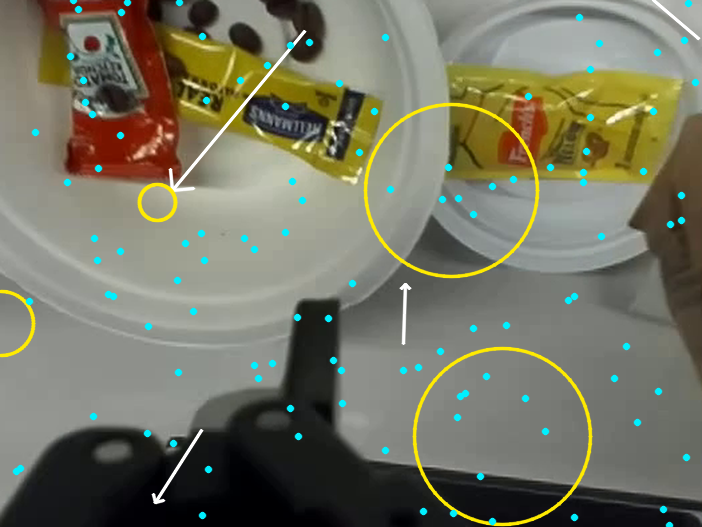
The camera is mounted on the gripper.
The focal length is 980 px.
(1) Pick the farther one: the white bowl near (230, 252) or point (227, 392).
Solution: Point (227, 392) is farther.
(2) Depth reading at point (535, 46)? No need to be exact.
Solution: 11 inches from the camera.
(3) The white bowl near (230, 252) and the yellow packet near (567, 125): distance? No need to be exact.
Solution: About 4 inches apart.
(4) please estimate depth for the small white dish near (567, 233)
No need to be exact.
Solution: Looks like 12 inches.
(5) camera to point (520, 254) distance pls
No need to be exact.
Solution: It's about 12 inches away.
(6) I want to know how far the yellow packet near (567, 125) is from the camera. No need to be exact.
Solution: Depth: 11 inches.
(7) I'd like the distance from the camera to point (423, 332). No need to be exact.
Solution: Point (423, 332) sits about 14 inches away.
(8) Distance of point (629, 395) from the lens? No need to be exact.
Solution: Estimated at 14 inches.
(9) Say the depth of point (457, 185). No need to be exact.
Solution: Estimated at 12 inches.
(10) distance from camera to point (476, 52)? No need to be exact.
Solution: Its depth is about 11 inches.
